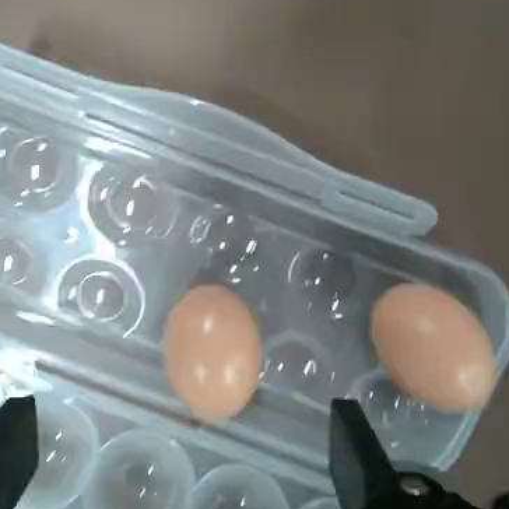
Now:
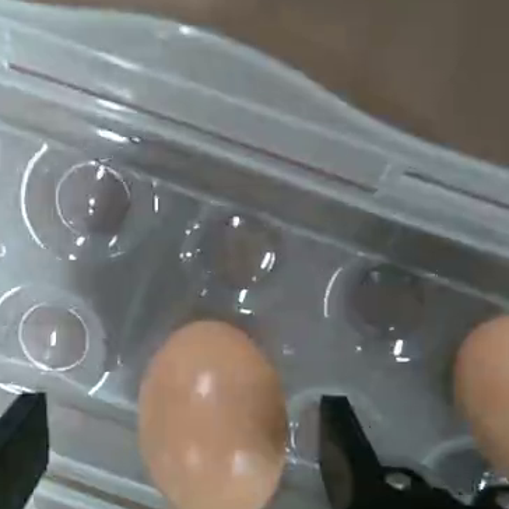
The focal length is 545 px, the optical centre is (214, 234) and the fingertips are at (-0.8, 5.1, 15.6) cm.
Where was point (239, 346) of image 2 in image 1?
[231, 303]
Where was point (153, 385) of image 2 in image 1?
[172, 326]
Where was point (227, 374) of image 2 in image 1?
[223, 322]
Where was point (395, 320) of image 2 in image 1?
[334, 288]
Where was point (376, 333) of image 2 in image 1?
[322, 295]
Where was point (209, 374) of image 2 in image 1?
[211, 322]
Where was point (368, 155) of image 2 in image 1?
[315, 181]
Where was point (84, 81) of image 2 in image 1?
[133, 127]
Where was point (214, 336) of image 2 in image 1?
[214, 296]
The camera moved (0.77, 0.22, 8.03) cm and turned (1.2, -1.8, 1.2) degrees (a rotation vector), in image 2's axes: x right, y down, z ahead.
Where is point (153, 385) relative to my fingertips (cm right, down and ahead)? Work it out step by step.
In image 1: (172, 326)
Lens distortion: small
Without the rotation = (172, 326) rotated by (-1.2, 1.8, -1.2) degrees = (191, 338)
Disparity in y = 338 - 385 = -47 px
Pixels from centre = 338 - 234 = 104 px
Depth = (focal length · move down - pixels from centre · move ahead) / disparity = (545 · 0.22 - 104 · 8.03) / (-47) = (119.9 - 835.12) / (-47) = -715.22 / (-47) = 15.2 cm
Right of the camera = (x - centre x) · depth / focal length = (153 - 214) · 15.2 / 545 = -1.7 cm
Down from the camera = (y - centre y) · depth / focal length = (385 - 234) · 15.2 / 545 = 4.2 cm
From the fingertips = (right, down, depth) - fingertips = (-1.7, 4.2, 15.2) - (-0.8, 5.1, 15.6) = (-0.9, -0.9, -0.4) cm
Is that point where the fingertips would close? yes
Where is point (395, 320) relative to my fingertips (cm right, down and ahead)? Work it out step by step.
In image 1: (334, 288)
Lens distortion: small
Without the rotation = (334, 288) rotated by (-1.2, 1.8, -1.2) degrees = (354, 297)
Disparity in x = 354 - 395 = -41 px
Pixels from centre = 354 - 214 = 140 px
Depth = (focal length · move right - pixels from centre · move ahead) / disparity = (545 · 0.77 - 140 · 8.03) / (-41) = (419.65 - 1124.2) / (-41) = -704.55 / (-41) = 17.2 cm
Right of the camera = (x - centre x) · depth / focal length = (395 - 214) · 17.2 / 545 = 5.7 cm
Down from the camera = (y - centre y) · depth / focal length = (320 - 234) · 17.2 / 545 = 2.7 cm
From the fingertips = (right, down, depth) - fingertips = (5.7, 2.7, 17.2) - (-0.8, 5.1, 15.6) = (6.5, -2.4, 1.6) cm
Is that point where the fingertips would close? no
